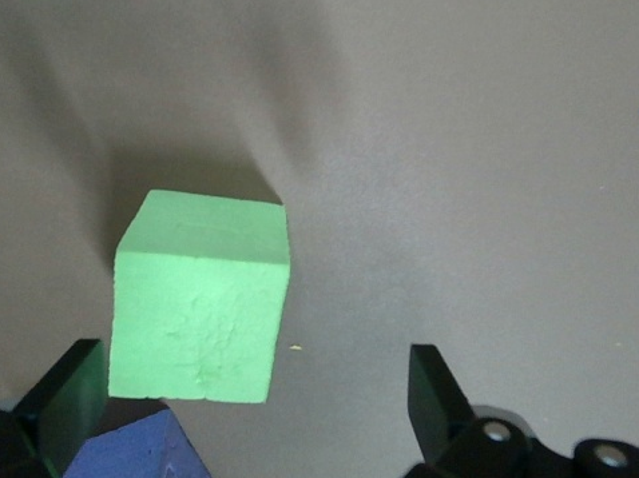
> In the wrist camera, up or down from the end effector centerline, how far is the purple block at pixel (147, 455)?
7.9 cm down
> How far back from the lens is the green block at pixel (201, 263)?
roughly 17.5 cm
> the move, not forward, that aims the claw at the green block at pixel (201, 263)?
2.0 cm to the left; 3.1 cm up
> Is the purple block at pixel (147, 455) sitting left or right of the fingertips?
left
